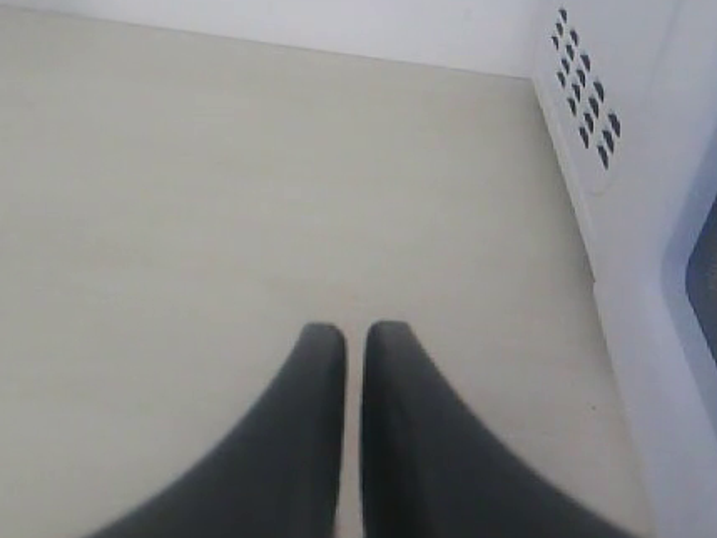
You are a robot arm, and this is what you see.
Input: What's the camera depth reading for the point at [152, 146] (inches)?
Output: Looks like 20.4 inches.
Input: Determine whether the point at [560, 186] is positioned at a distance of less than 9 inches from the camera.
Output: no
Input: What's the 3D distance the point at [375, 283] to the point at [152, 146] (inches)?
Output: roughly 7.1 inches
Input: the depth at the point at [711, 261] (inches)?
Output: Estimated at 13.5 inches.
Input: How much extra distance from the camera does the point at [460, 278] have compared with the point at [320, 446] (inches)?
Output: The gap is 14.5 inches.
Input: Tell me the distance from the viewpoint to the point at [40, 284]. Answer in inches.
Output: The depth is 16.0 inches.
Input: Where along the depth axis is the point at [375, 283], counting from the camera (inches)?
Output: The depth is 17.2 inches.
